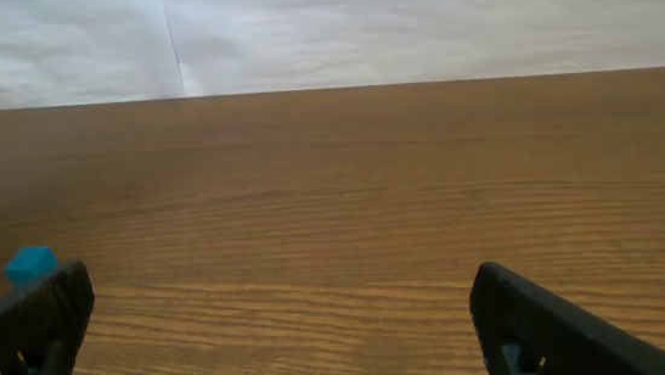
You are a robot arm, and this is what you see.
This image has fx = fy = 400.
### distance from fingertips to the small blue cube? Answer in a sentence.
The fingertips are 31.8 cm from the small blue cube.

